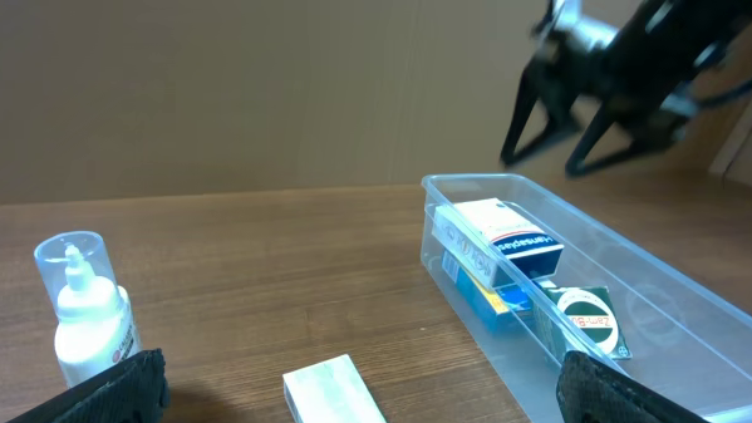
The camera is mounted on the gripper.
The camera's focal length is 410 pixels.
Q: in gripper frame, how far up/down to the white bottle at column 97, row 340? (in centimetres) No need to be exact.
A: 7 cm down
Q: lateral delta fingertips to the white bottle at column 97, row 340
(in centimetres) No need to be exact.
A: 14 cm to the left
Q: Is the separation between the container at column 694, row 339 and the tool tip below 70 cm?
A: Yep
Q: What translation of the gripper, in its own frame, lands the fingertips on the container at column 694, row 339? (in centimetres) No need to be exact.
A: 24 cm to the right, then 13 cm down, then 15 cm forward
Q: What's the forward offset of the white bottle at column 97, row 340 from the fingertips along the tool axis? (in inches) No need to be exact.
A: 4 in
